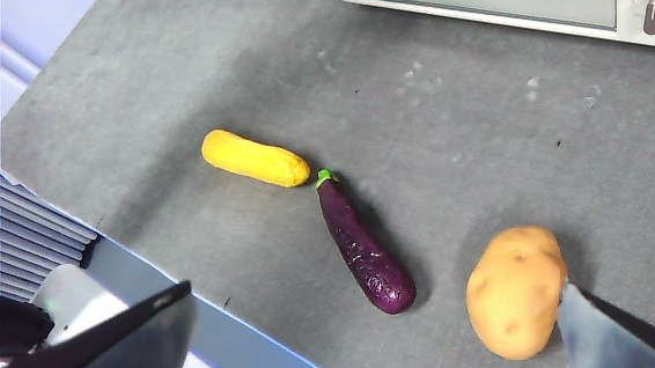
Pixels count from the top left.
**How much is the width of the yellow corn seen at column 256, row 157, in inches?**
approx. 1.4 in

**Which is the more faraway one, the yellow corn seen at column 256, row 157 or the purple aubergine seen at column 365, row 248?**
the yellow corn

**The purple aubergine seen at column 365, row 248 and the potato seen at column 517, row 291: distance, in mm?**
approx. 131 mm

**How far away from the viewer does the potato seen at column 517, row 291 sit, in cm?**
approx. 34.3 cm

